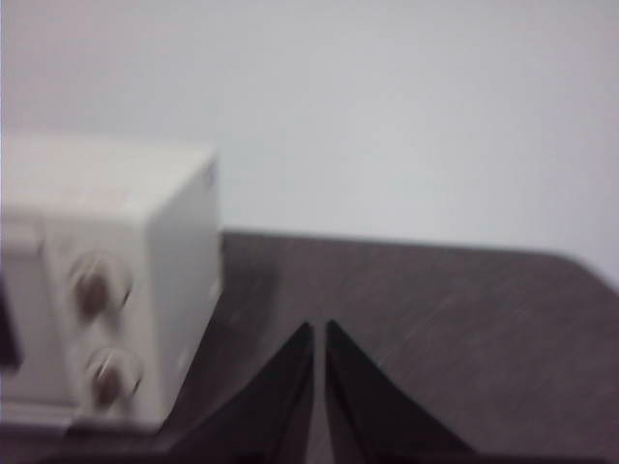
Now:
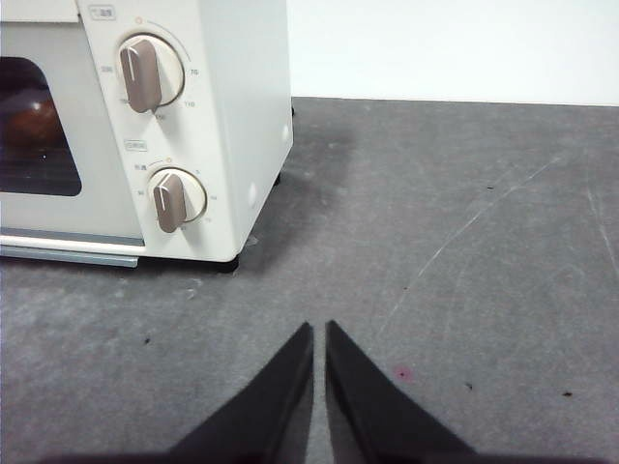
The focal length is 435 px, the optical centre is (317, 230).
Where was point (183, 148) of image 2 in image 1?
[122, 337]
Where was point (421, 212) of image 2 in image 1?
hidden
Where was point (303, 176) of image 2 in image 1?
[229, 321]
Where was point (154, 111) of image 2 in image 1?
[100, 312]
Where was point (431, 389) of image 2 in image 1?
out of view
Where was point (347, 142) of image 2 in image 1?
[270, 283]
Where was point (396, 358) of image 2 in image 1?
out of view
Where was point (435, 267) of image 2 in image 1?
hidden
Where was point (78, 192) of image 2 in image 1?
[17, 373]
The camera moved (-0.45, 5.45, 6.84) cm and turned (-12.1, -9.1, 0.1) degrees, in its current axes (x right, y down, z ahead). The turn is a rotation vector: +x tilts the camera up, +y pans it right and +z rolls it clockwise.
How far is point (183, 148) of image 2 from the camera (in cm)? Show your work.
Same point in image 1: (122, 337)
Lens distortion: small
Without the rotation = (122, 337) rotated by (12.1, 9.1, -0.1) degrees = (204, 240)
Shift in y = 240 - 148 = 92 px
Pixels from centre = 240 - 230 = 10 px
Depth = (focal length * move down - pixels from centre * move ahead) / shift = (435 * 5.45 - 10 * 6.84) / 92 = (2370.75 - 68.4) / 92 = 2302.35 / 92 = 25.0 cm
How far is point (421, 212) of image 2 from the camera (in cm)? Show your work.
Same point in image 1: hidden, so can't triangulate
Depth ~ 40.1 cm
